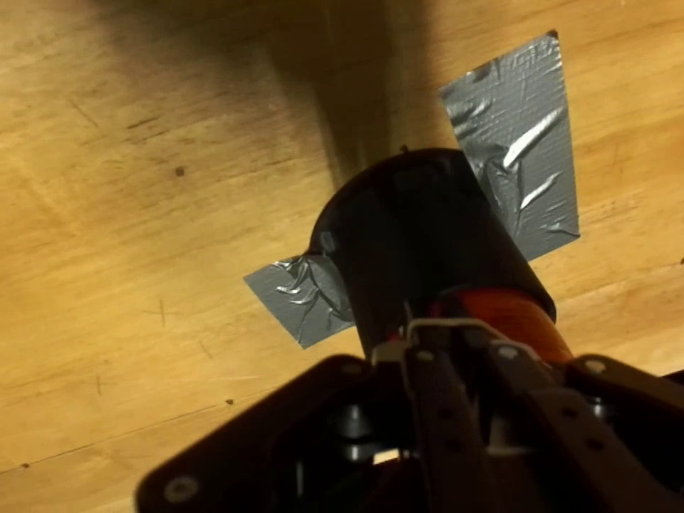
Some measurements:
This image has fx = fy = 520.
[request] Quick one: depth of the surface at (117, 459)? Answer in cm. Just the number.
[reply] 34.4
[request] Work out how far the surface at (174, 487) is from the camera's viewpoint. Answer in cm. Just the number.
[reply] 8.4
[request] In three-dimensional space, how far apart are the surface at (613, 102) and the surface at (315, 80)? Answer in cm. Just the number.
[reply] 13.3
[request] Guess how far the surface at (392, 147) is from the lens. Answer in cm. Just the number.
[reply] 22.1
